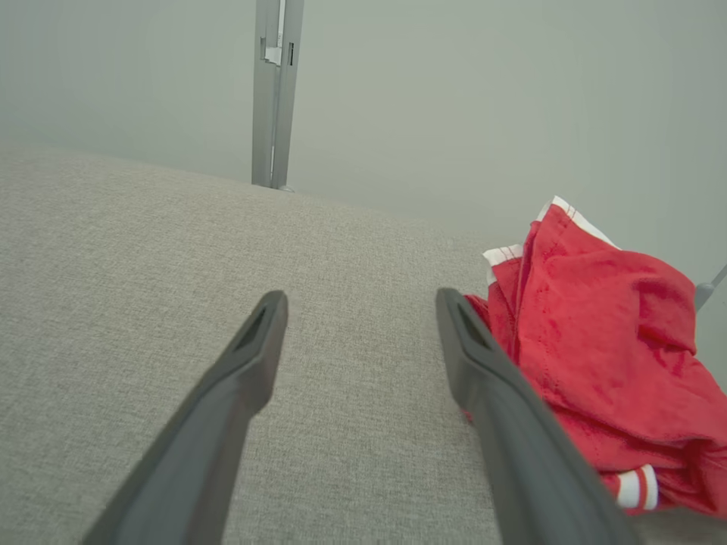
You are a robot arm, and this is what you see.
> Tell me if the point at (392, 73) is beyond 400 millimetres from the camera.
Yes.
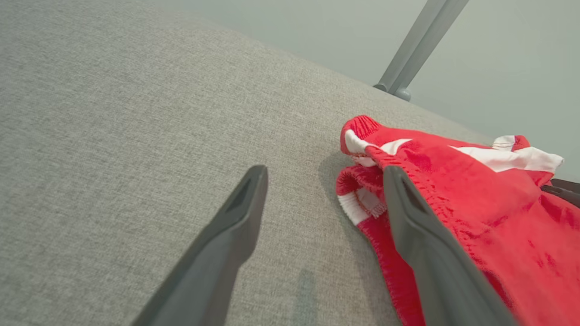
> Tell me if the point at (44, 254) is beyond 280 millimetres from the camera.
No.
